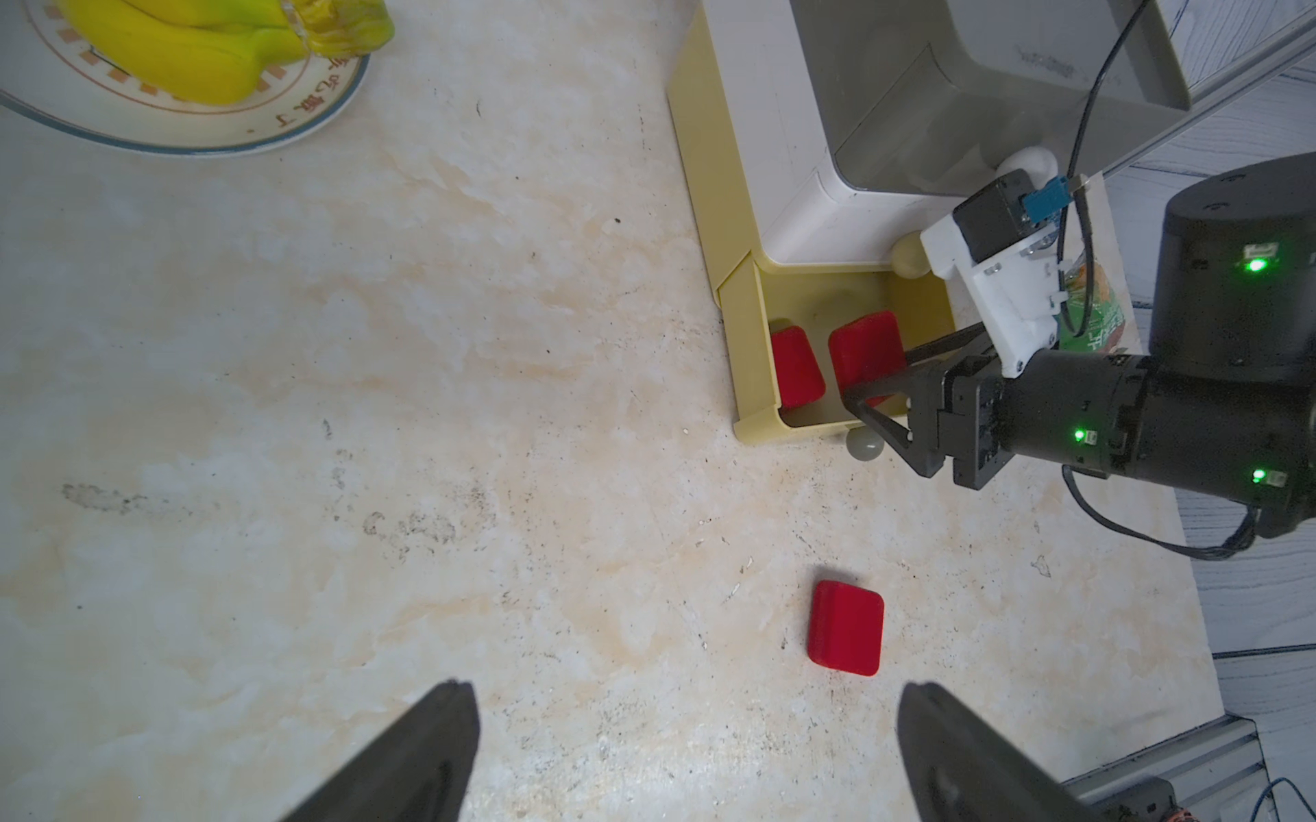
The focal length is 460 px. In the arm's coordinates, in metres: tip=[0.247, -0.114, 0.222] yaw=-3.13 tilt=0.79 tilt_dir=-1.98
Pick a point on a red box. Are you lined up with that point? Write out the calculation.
Red box: pixel (847, 609)
Going straight down, the gripper lands at: (540, 598)
Error right in the image: about 0.218 m
Error up in the image: about -0.013 m
Image right, in the arm's axes = (cos(yaw), sin(yaw)) = (cos(-3.13), sin(-3.13)) = (-1.000, -0.012)
Image up, in the arm's axes = (-sin(yaw), cos(yaw)) = (0.012, -1.000)
Move = error right * image right + error up * image up = 0.218 * (-1.000, -0.012) + (-0.013) * (0.012, -1.000) = (-0.218, 0.010) m
Target = tip + move = (0.247, -0.114) + (-0.218, 0.010) = (0.029, -0.104) m
Distance to move = sqrt((-0.218)^2 + 0.010^2) = 0.218 m
Lined up (within 0.02 m)? 0.218 >= 0.02, so no
